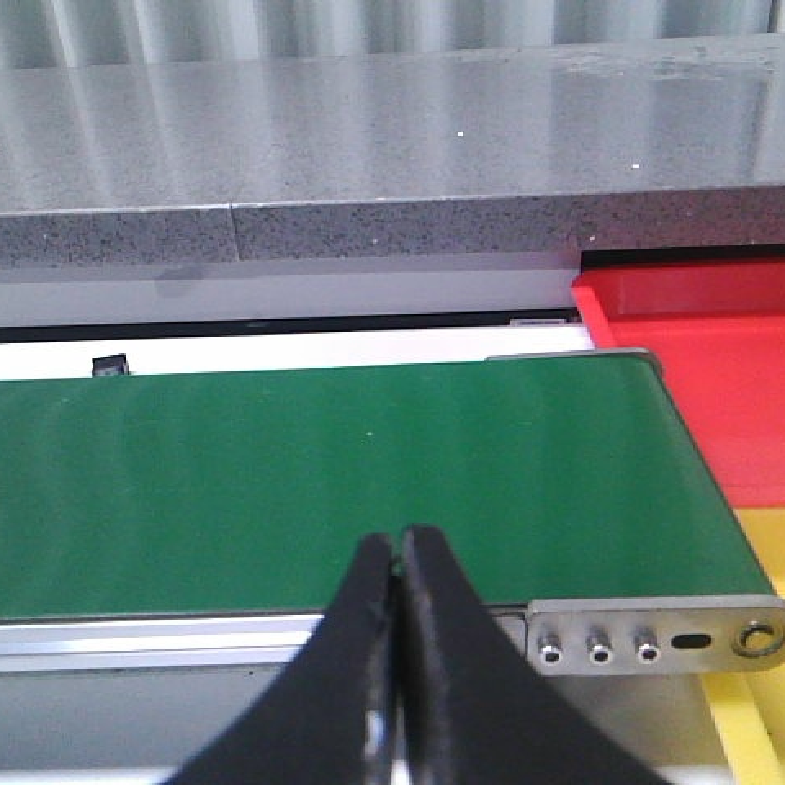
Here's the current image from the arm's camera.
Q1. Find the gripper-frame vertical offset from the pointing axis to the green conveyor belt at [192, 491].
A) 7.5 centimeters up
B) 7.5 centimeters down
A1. B

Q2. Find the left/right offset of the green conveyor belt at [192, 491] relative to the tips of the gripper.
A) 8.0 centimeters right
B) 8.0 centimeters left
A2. B

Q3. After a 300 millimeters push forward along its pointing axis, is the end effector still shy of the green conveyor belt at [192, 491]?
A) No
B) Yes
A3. A

